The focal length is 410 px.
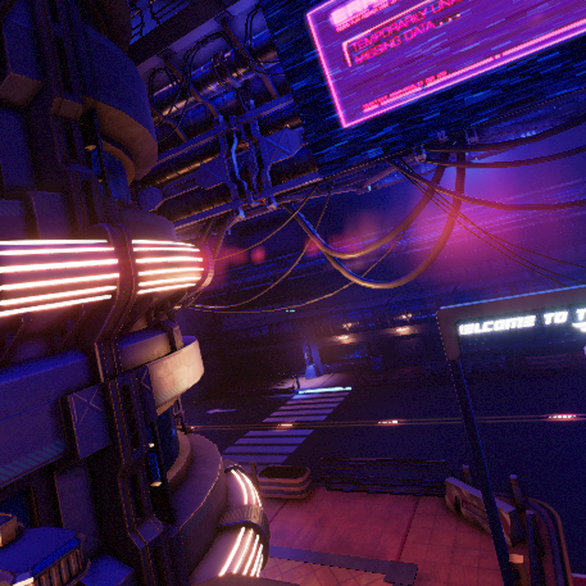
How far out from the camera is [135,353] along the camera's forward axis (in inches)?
237

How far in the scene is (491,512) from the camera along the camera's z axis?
830 centimetres

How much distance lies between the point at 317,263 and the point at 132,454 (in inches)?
1124

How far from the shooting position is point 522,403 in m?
21.9

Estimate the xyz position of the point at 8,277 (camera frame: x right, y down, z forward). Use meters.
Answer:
(-2.64, -0.16, 3.73)

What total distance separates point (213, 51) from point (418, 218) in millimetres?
33930

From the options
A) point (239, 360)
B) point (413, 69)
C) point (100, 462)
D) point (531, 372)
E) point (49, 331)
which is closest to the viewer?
point (49, 331)

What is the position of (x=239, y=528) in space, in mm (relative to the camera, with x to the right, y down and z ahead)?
(-885, 3764, 7058)

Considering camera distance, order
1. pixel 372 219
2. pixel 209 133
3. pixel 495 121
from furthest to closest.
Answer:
pixel 372 219, pixel 209 133, pixel 495 121

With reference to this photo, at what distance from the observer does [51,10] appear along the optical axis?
16.9 ft

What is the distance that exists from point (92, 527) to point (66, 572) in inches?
183

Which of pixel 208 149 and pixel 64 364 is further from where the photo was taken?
pixel 208 149

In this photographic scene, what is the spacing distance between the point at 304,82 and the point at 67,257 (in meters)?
7.05

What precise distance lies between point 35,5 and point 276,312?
3281 centimetres

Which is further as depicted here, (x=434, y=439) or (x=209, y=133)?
(x=434, y=439)

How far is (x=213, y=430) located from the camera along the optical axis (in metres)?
28.4

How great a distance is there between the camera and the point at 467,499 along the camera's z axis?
1366 cm

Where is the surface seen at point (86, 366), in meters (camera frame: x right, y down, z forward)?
(-2.59, 0.89, 5.19)

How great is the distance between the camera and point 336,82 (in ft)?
28.8

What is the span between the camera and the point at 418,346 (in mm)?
32715

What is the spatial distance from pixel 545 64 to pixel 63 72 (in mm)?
8225

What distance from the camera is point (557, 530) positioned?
12.8 meters
